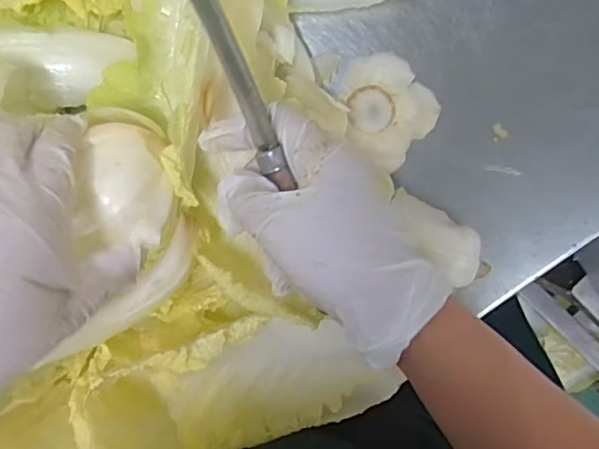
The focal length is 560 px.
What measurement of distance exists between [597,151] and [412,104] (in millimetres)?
130

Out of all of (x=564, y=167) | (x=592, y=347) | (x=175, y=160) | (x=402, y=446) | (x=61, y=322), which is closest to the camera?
(x=61, y=322)

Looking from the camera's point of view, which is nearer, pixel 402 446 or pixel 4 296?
pixel 4 296

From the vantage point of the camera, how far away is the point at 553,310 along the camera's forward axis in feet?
3.494

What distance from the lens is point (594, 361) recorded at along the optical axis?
3.705ft

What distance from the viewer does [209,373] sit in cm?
37.4

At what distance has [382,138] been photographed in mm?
375

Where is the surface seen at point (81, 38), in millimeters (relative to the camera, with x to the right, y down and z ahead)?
(-139, -119, 348)

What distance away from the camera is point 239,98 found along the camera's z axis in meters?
0.281

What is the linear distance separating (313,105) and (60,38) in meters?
0.168

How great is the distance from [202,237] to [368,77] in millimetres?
153

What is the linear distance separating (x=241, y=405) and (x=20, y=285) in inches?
7.22

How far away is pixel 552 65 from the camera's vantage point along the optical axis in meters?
0.389

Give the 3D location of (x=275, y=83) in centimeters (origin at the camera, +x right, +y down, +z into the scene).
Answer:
(-1.5, -8.4, 33.0)

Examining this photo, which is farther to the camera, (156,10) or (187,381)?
(187,381)

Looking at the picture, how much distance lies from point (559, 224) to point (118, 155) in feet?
0.964

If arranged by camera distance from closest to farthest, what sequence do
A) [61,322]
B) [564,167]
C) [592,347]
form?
1. [61,322]
2. [564,167]
3. [592,347]

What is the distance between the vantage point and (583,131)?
38.5 centimetres

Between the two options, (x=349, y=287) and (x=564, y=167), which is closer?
(x=349, y=287)

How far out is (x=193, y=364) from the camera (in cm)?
31.7

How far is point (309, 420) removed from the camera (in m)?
0.375

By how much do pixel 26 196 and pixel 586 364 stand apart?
1.185 m

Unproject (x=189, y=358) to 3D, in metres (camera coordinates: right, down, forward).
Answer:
(-0.064, 0.077, 0.318)
